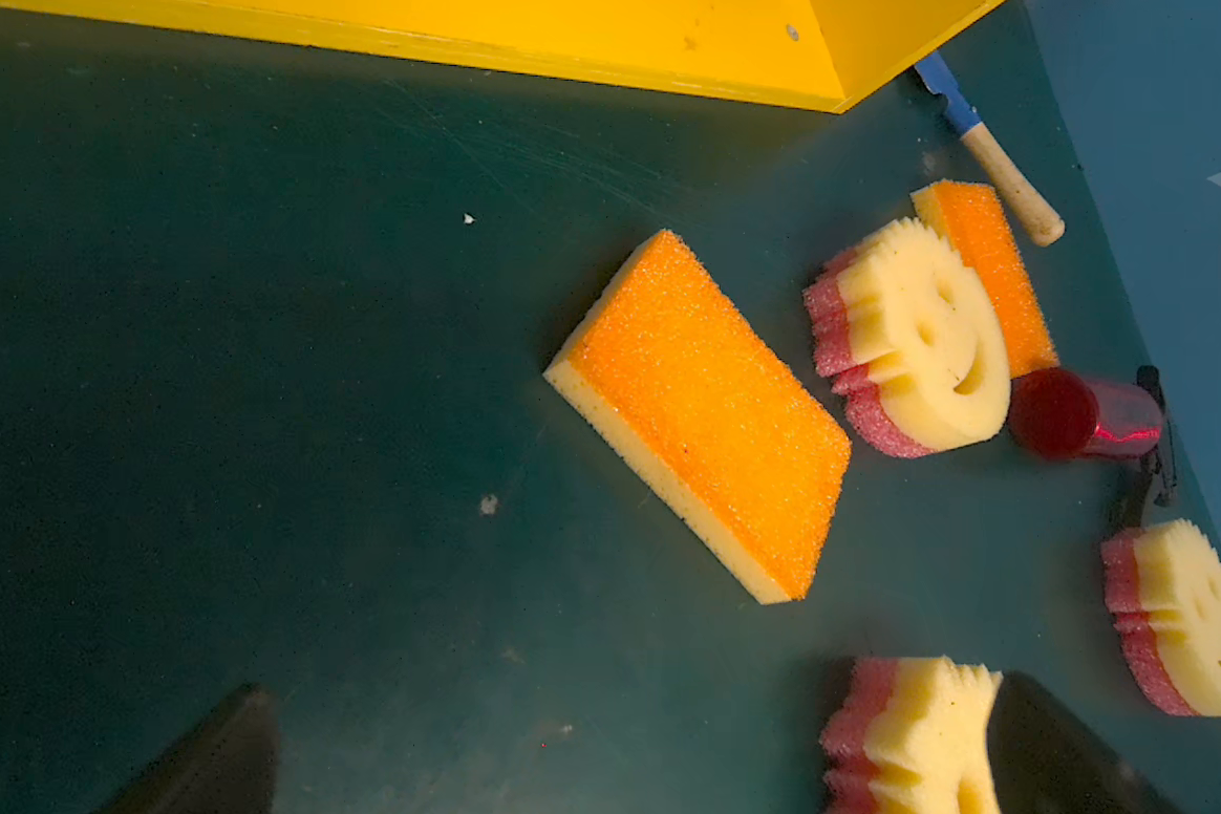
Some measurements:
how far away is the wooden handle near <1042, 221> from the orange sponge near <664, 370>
0.354m

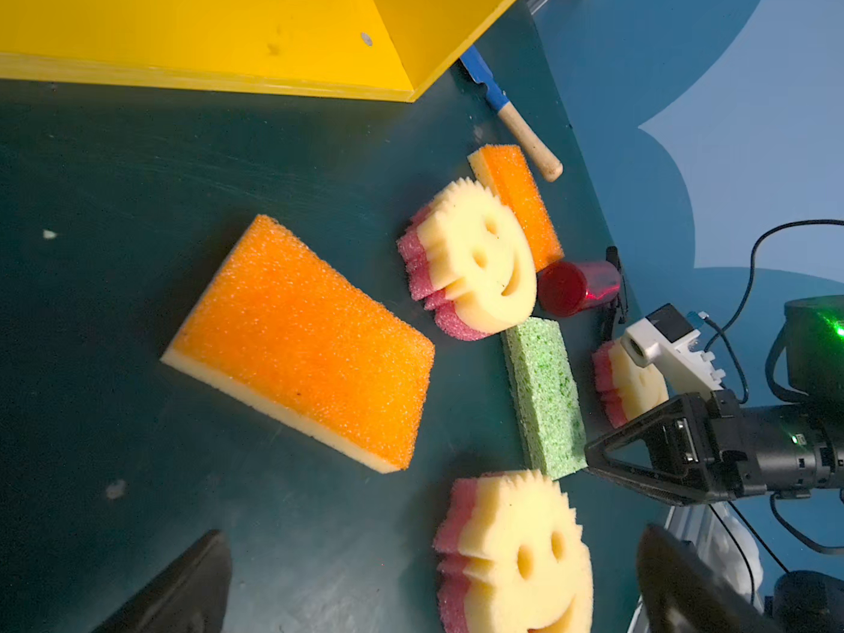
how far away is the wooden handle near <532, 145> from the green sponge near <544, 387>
0.246m

